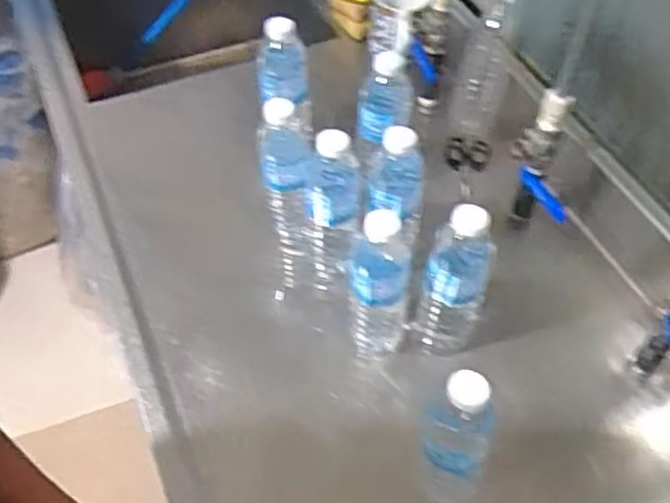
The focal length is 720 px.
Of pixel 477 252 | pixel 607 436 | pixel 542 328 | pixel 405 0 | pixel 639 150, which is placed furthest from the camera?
pixel 405 0

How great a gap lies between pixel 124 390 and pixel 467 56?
1365 mm

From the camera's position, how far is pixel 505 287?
0.902 m

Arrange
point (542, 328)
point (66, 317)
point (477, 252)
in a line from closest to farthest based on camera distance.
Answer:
point (477, 252) → point (542, 328) → point (66, 317)

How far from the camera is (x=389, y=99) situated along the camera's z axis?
0.886 meters

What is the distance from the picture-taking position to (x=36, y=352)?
6.448ft

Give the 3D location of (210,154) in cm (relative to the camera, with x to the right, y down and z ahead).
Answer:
(-18.3, -14.3, 105.4)

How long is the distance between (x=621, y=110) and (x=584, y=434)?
0.435 m

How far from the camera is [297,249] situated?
2.931 feet

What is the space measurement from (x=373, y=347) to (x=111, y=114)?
21.47 inches

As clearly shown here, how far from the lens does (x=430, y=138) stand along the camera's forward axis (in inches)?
41.10

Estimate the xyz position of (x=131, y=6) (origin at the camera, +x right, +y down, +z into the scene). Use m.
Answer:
(-0.422, -0.509, 1.488)

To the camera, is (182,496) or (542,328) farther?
(542,328)

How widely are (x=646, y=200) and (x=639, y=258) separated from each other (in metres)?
0.088

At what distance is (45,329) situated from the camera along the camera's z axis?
1961mm

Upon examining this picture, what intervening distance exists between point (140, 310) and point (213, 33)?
1.003 meters

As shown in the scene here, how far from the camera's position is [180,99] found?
1.050 metres

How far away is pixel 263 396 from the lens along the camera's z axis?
0.790 metres

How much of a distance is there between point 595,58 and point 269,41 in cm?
43.0

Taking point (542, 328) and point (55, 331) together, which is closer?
point (542, 328)

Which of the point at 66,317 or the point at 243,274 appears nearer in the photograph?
the point at 243,274

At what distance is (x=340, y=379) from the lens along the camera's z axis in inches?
31.44

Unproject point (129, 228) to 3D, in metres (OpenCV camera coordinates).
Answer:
(-0.267, -0.030, 0.929)
